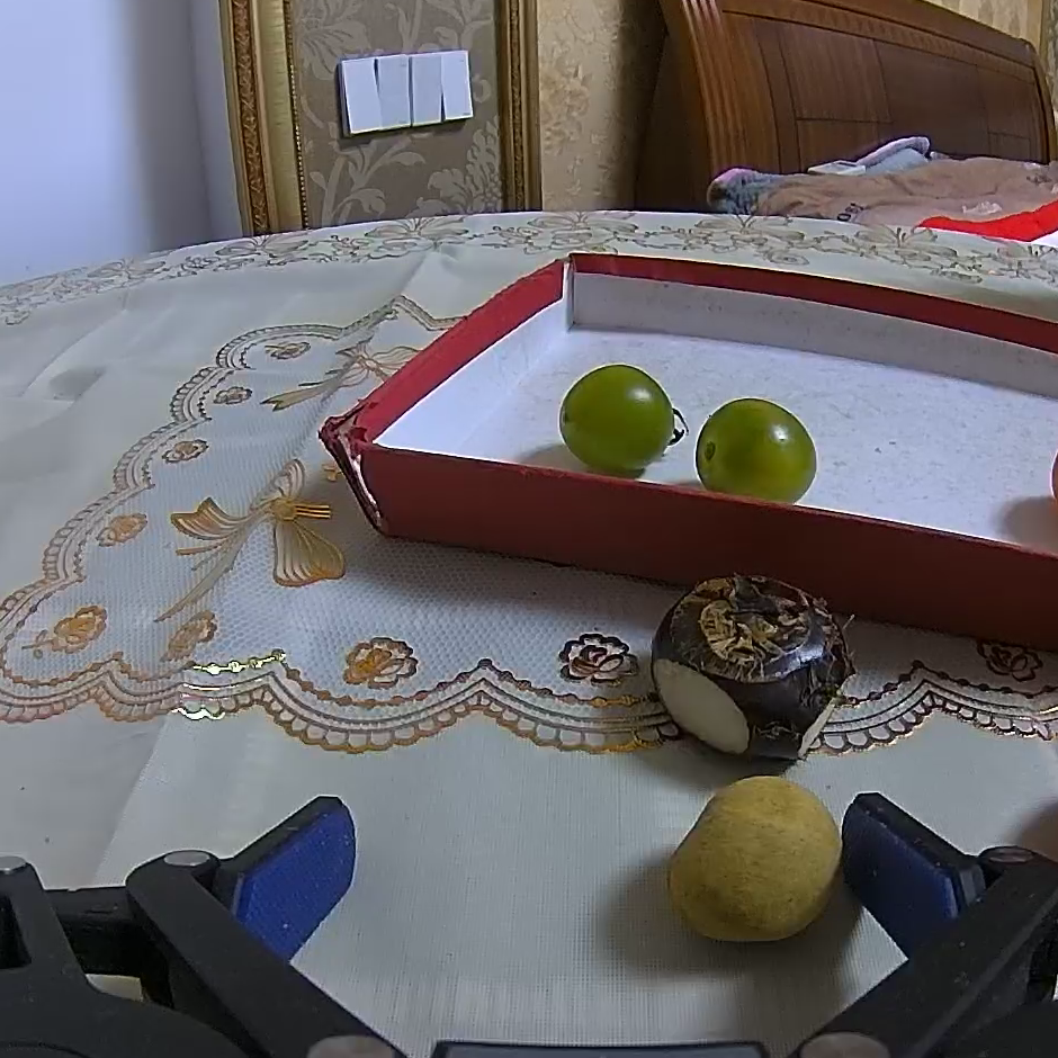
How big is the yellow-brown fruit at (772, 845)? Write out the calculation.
True size ≈ 3.0 cm
Endpoints: (710, 939), (809, 791)
Size in the image = √((809 - 710)² + (939 - 791)²) = 178 px
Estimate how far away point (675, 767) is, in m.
0.174
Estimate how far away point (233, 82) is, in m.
0.673
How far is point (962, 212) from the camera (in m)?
1.109
